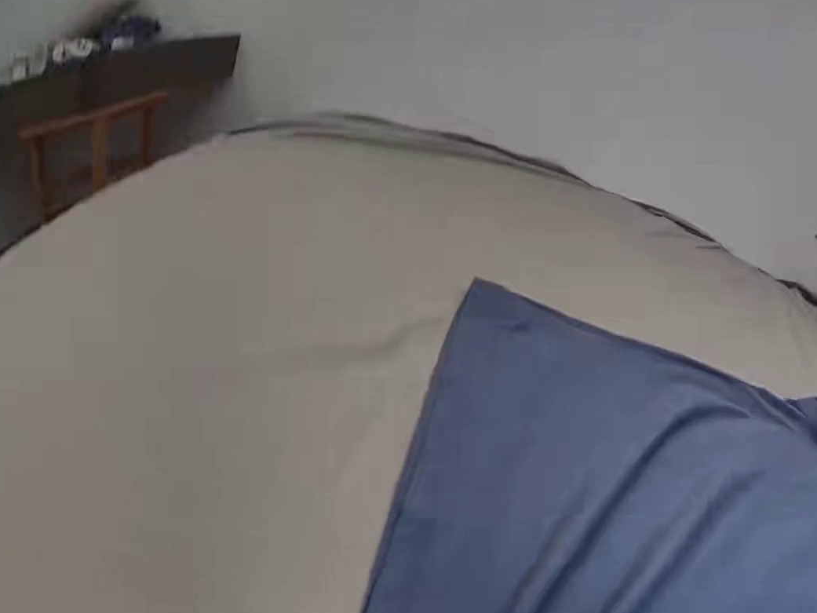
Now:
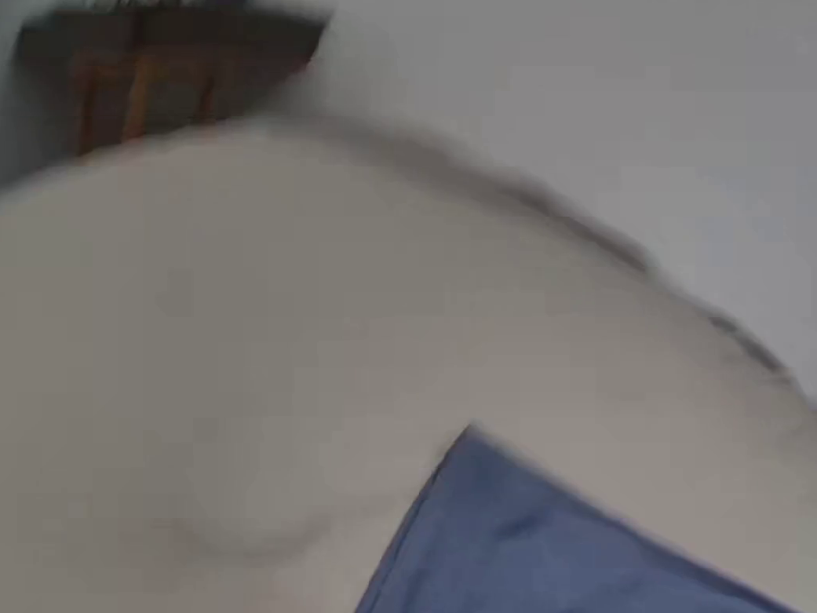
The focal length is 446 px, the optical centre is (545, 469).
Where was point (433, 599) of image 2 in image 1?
[481, 364]
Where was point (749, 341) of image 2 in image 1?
[679, 221]
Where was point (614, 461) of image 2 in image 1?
[576, 297]
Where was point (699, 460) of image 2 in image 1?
[642, 296]
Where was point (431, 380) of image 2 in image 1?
[440, 263]
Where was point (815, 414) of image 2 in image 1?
[751, 271]
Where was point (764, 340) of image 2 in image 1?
[693, 218]
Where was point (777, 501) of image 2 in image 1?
[714, 322]
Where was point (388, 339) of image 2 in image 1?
[404, 245]
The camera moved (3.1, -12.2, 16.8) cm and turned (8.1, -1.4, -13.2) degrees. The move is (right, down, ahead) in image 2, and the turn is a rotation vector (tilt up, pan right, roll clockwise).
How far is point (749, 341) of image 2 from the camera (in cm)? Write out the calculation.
Same point in image 1: (679, 221)
Lens distortion: too large to triangulate
Depth by eye ≈ 110.7 cm
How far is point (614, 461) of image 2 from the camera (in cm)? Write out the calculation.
Same point in image 1: (576, 297)
Lens distortion: too large to triangulate
Depth by eye ≈ 41.1 cm
